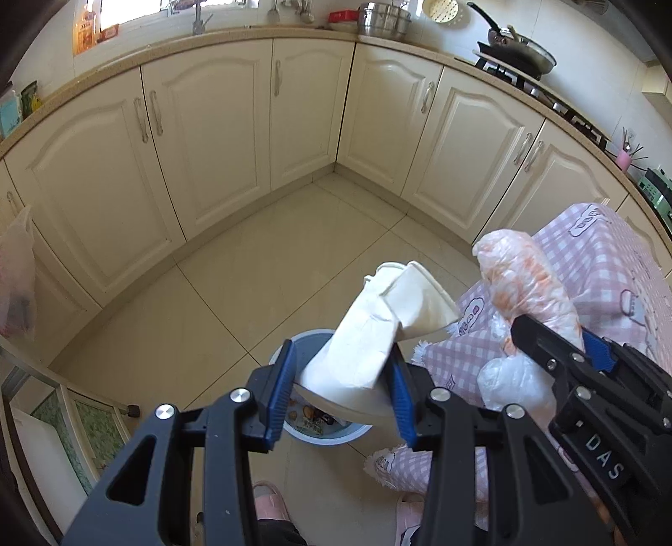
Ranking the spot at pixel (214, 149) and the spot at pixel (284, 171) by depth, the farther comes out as the spot at pixel (284, 171).
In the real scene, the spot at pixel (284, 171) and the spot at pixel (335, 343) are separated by 1119 millimeters, point to point.
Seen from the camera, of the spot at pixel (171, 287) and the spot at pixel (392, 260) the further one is the spot at pixel (392, 260).
